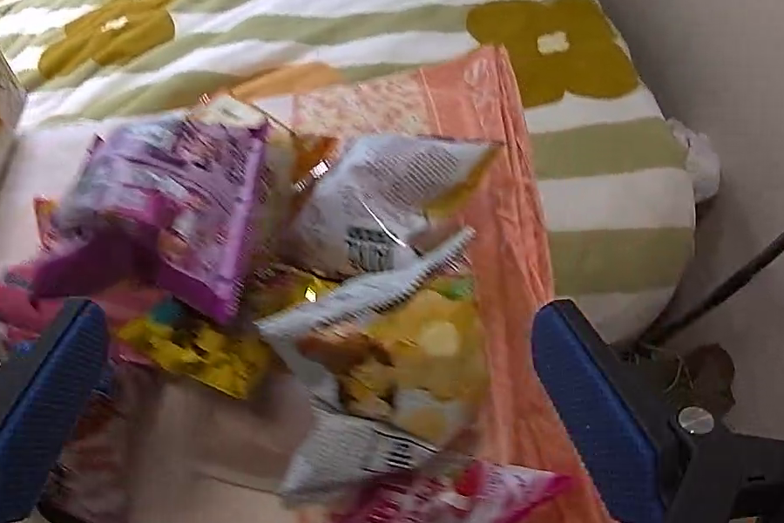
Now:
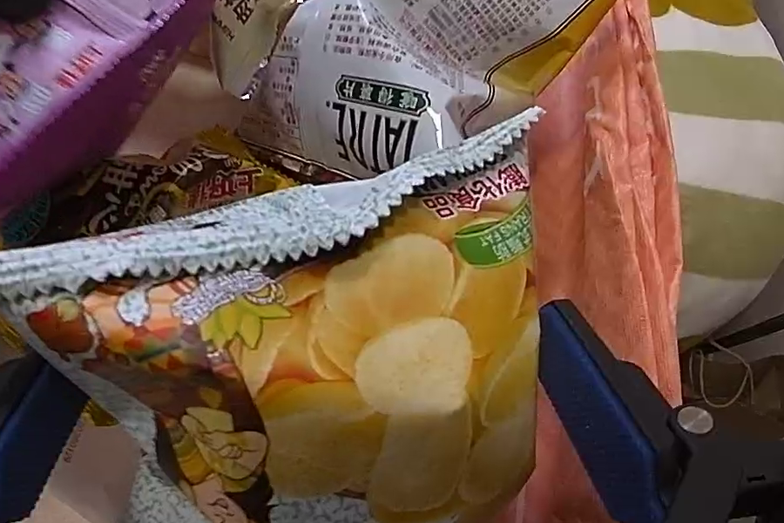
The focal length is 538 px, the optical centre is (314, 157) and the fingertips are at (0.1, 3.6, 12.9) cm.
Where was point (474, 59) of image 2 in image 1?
[417, 204]
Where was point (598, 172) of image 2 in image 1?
[506, 243]
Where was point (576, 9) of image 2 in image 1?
[471, 167]
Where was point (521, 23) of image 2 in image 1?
[440, 181]
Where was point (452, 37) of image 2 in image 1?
[404, 195]
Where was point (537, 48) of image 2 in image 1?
[451, 191]
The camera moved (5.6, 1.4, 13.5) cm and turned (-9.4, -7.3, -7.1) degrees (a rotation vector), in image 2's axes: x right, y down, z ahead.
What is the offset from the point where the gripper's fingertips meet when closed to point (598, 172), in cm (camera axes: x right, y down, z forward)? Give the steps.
Same point in image 1: (506, 243)
Lens distortion: too large to triangulate
Depth by eye ~ 14.5 cm
Right of the camera ~ 8.5 cm
Down from the camera ~ 0.4 cm
From the fingertips = (right, down, depth) - fingertips = (8.5, 0.4, 14.5) - (0.1, 3.6, 12.9) = (8.4, -3.2, 1.6) cm
Would the fingertips close on that exact spot? no
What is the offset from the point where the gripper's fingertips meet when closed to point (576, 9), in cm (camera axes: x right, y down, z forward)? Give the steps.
Same point in image 1: (471, 167)
Lens distortion: too large to triangulate
Depth by eye ~ 15.5 cm
Right of the camera ~ 8.5 cm
Down from the camera ~ -4.8 cm
From the fingertips = (right, down, depth) - fingertips = (8.5, -4.8, 15.5) - (0.1, 3.6, 12.9) = (8.4, -8.4, 2.6) cm
Would the fingertips close on that exact spot? no
